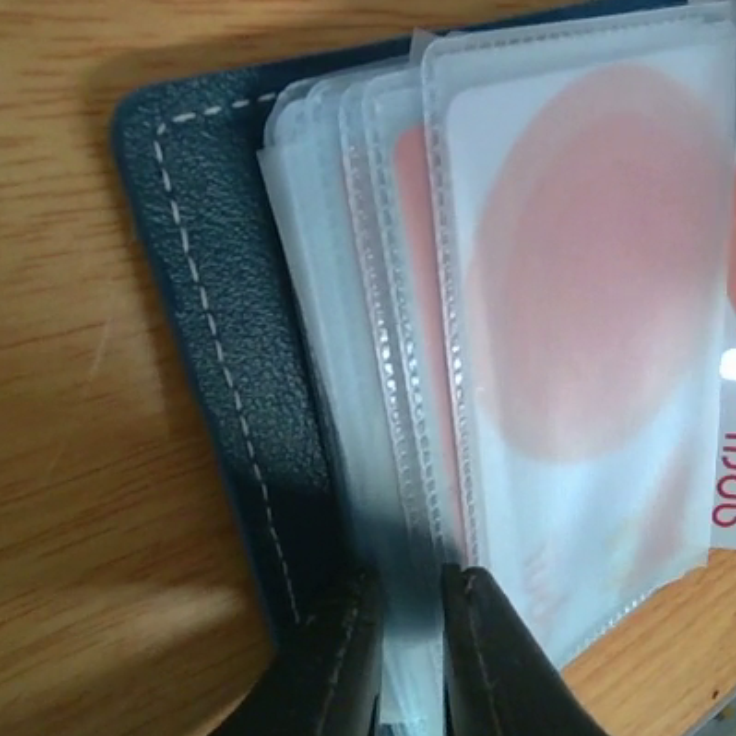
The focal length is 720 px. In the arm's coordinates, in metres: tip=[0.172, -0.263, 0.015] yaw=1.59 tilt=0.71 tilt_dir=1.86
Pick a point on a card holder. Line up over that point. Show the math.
Card holder: pixel (185, 137)
Spot straight below the gripper: (412, 608)
Error right in the picture ≈ -0.025 m
Error up in the picture ≈ 0.059 m
Picture right, in the arm's axes = (cos(yaw), sin(yaw)) = (cos(1.59), sin(1.59)) = (-0.019, 1.000)
Picture up, in the arm's axes = (-sin(yaw), cos(yaw)) = (-1.000, -0.019)
Move = error right × picture right + error up × picture up = -0.025 × (-0.019, 1.000) + 0.059 × (-1.000, -0.019) = (-0.059, -0.026) m
Target = tip + move = (0.172, -0.263) + (-0.059, -0.026) = (0.113, -0.289) m
Distance to move = √((-0.059)² + (-0.026)²) = 0.064 m
Already lined up (within 0.02 m)? 0.064 ≥ 0.02, so no
